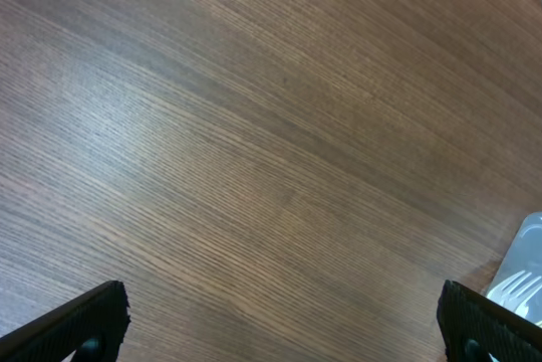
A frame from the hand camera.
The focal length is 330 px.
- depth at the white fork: 29.1 cm
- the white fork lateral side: Right
